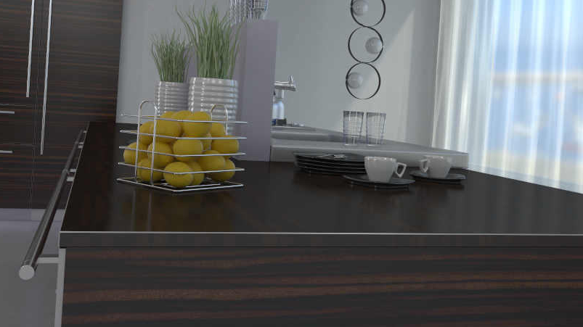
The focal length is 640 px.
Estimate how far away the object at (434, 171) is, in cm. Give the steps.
Opposite edges: (410, 172), (465, 177)
Real span ≈ 15.5 cm
Span in the image = √((465 − 410)² + (177 − 172)²) = 55 px
Distance from the camera = focal length × real span / span in the image = 640 × 15.5 / 55 = 180.4 cm
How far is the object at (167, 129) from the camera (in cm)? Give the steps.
Opposite edges: (149, 129), (180, 129)
Real span ≈ 6.3 cm
Span in the image = 180 − 149 = 31 px
Distance from the camera = focal length × real span / span in the image = 640 × 6.3 / 31 = 130.1 cm
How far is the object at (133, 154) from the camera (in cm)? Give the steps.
Opposite edges: (123, 153), (147, 153)
Real span ≈ 5.1 cm
Span in the image = 147 − 123 = 24 px
Distance from the camera = focal length × real span / span in the image = 640 × 5.1 / 24 = 136.0 cm
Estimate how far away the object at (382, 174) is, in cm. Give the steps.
Opposite edges: (343, 175), (413, 181)
Real span ≈ 17.6 cm
Span in the image = √((413 − 343)² + (181 − 175)²) = 70 px
Distance from the camera = focal length × real span / span in the image = 640 × 17.6 / 70 = 160.9 cm
